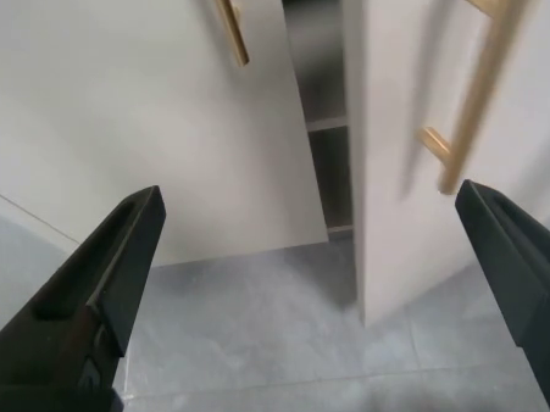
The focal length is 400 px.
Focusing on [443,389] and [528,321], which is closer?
[528,321]

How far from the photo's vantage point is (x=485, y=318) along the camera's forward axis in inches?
26.54

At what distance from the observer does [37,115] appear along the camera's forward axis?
14.56 inches

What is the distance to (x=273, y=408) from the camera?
67.5 centimetres

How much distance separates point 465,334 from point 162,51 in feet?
2.107

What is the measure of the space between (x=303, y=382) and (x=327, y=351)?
0.218ft

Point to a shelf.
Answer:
[327,121]

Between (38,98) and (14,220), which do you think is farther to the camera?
(14,220)

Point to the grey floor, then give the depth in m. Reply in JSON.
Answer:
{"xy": [259, 319], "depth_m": 0.739}

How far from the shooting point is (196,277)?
0.793 metres

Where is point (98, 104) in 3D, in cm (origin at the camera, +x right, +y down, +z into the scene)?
(-15.7, -9.1, 35.9)

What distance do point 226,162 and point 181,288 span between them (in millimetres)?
420

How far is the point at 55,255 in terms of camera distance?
65.6 cm

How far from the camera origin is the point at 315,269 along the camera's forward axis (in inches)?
29.96

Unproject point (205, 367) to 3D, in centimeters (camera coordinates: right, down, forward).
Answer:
(-12.6, 29.5, 72.4)

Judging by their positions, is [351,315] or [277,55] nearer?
[277,55]

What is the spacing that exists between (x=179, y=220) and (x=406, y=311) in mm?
428

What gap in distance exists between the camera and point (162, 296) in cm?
78.2

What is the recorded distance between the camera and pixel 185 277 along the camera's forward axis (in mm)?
797
